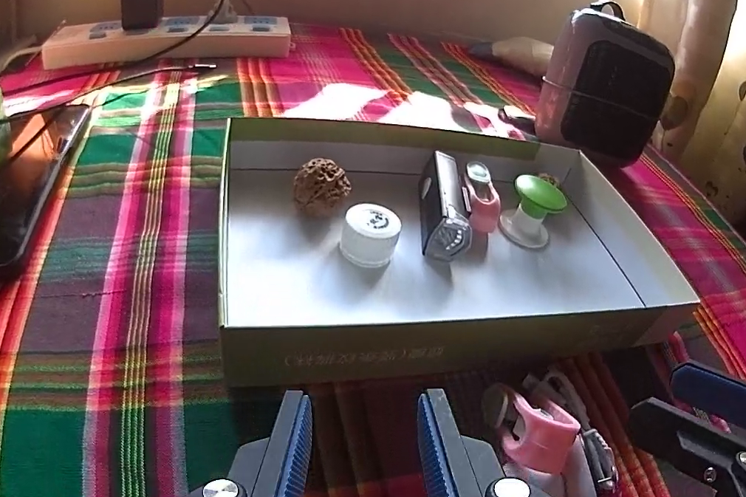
Measured against the black light, does the walnut sit left or right in the frame?
left
The location of the white cap @ column 369, row 235: how do I move the green knob @ column 538, row 207 there, using the camera's left/right, up/down and forward/back?
left 94 mm, down 21 mm, back 31 mm
Is the walnut wider than 12 mm across? Yes or no?
yes
With the power strip as the destination, does the black light travel closer to the camera or farther from the camera?
farther
Given the pink clip, is the white cap @ column 369, row 235 left or right of it in the image?
left
